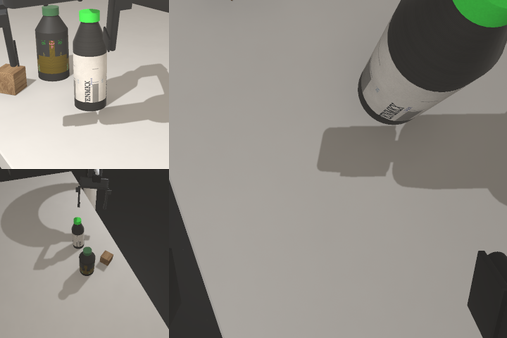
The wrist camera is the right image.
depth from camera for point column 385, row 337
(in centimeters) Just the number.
25.6
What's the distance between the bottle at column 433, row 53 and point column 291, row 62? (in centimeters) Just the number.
13.4
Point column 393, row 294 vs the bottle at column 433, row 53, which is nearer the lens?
bottle at column 433, row 53
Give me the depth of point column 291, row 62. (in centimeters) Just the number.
25.9
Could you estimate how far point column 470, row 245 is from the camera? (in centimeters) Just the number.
26.6
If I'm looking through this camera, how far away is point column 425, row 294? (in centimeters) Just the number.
26.0
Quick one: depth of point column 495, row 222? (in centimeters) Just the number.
26.9
